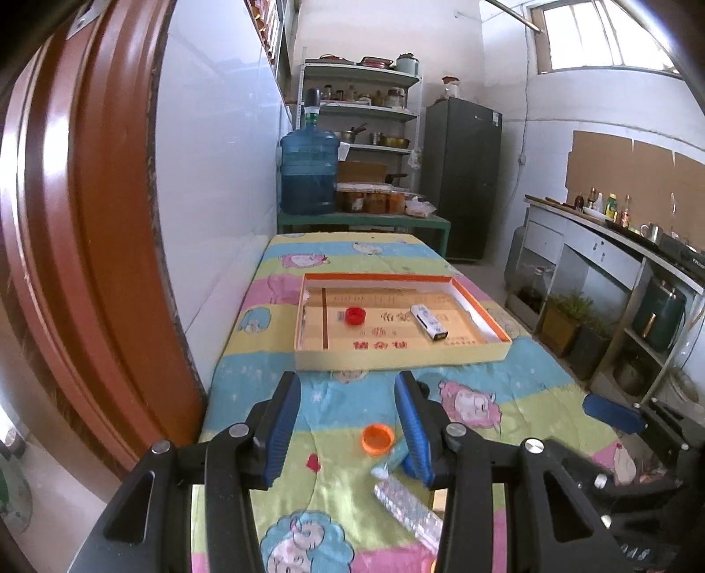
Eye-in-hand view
Q: quick q: the spot at pixel (451, 429) farther from cam than the spot at pixel (551, 300)? (Y/N)
A: N
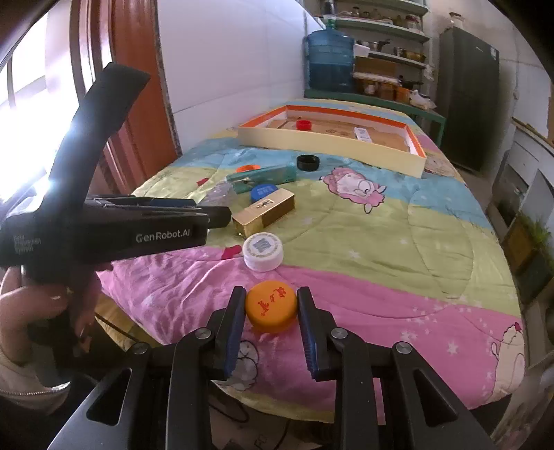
Q: quick q: the spot at pixel (239, 104) farther from cam than the spot at pixel (349, 193)? (Y/N)
A: Y
